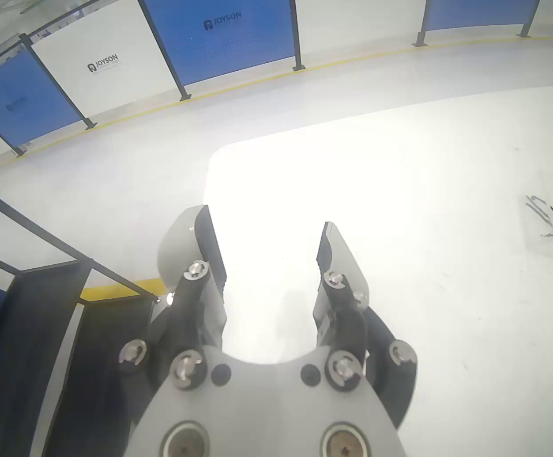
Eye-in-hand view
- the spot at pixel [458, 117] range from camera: 38.3 cm
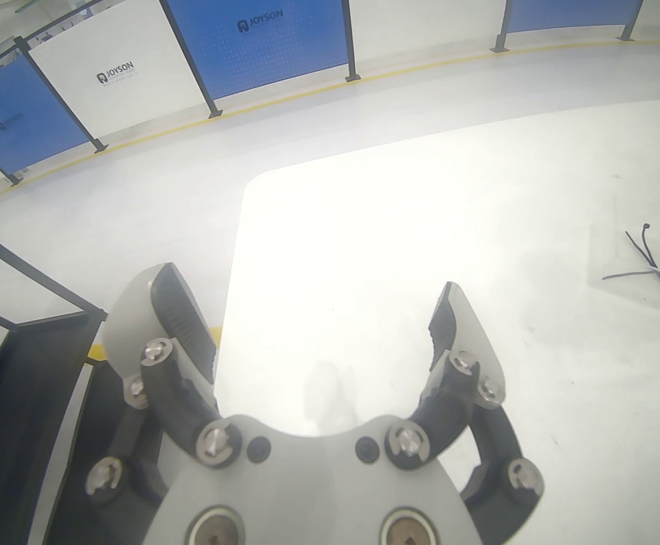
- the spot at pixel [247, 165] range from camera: 194.2 cm
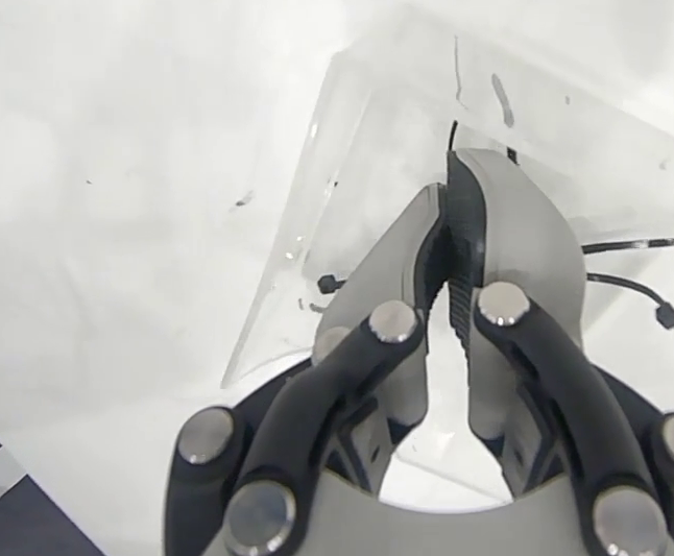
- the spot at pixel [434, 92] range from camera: 10.9 cm
